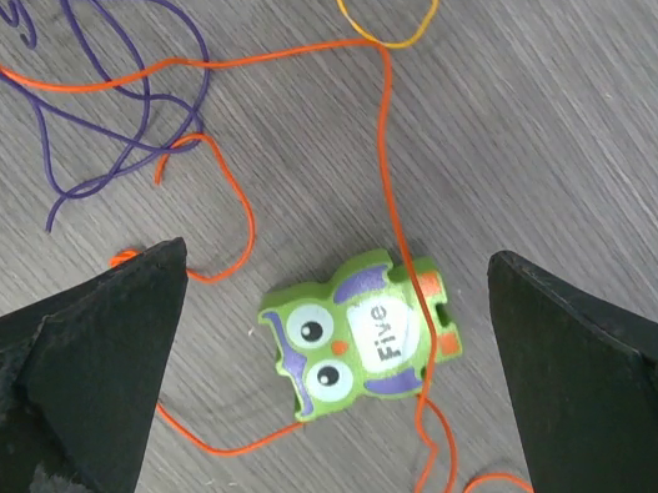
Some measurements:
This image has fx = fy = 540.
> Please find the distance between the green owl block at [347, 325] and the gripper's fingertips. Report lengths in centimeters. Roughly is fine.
Approximately 6 centimeters.
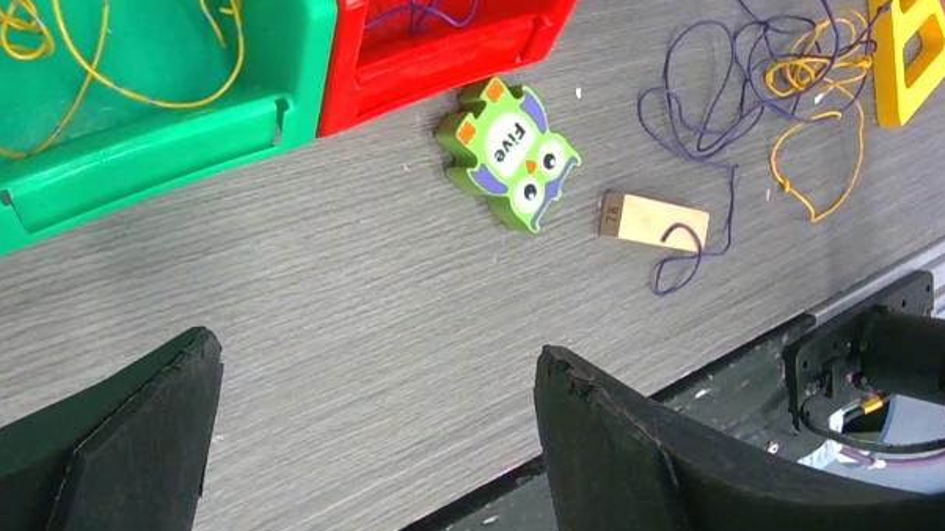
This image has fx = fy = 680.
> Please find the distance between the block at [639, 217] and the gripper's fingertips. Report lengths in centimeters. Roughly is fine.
Approximately 27 centimeters.
